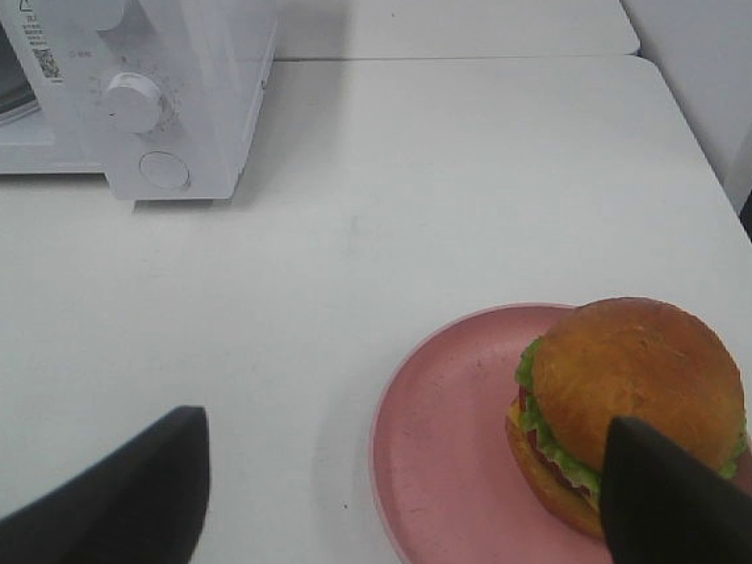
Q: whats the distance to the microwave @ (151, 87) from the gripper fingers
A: roughly 16.2 in
